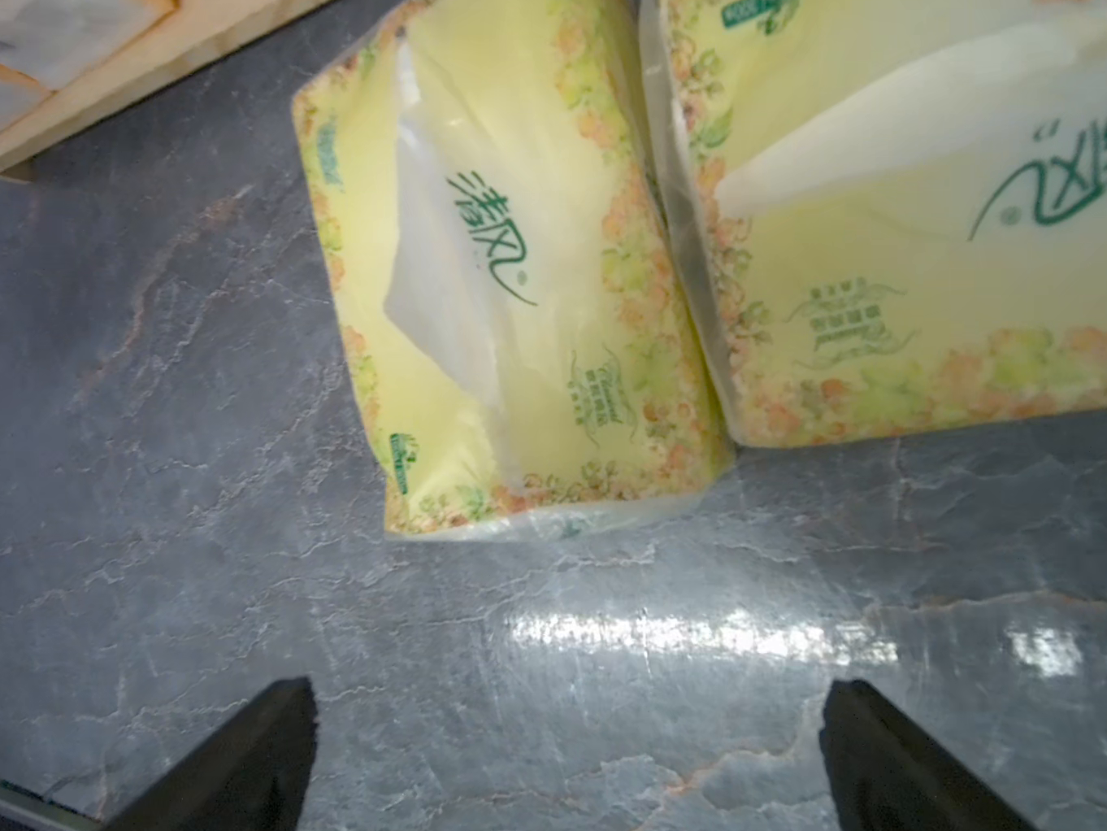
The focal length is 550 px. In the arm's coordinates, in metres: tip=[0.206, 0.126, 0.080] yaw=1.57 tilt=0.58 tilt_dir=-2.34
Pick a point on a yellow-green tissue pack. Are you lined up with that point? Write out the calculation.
Yellow-green tissue pack: at (535, 396)
Going straight down, the gripper lands at: (683, 579)
Error right in the picture ≈ -0.023 m
Error up in the picture ≈ 0.052 m
Picture right, in the arm's axes = (cos(yaw), sin(yaw)) = (cos(1.57), sin(1.57)) = (0.001, 1.000)
Picture up, in the arm's axes = (-sin(yaw), cos(yaw)) = (-1.000, 0.001)
Move = error right * picture right + error up * picture up = -0.023 * (0.001, 1.000) + 0.052 * (-1.000, 0.001) = (-0.052, -0.023) m
Goal = tip + move = (0.206, 0.126) + (-0.052, -0.023) = (0.154, 0.103) m
Length of the move = sqrt((-0.052)^2 + (-0.023)^2) = 0.057 m
Lined up (within 0.02 m)? 0.057 >= 0.02, so no
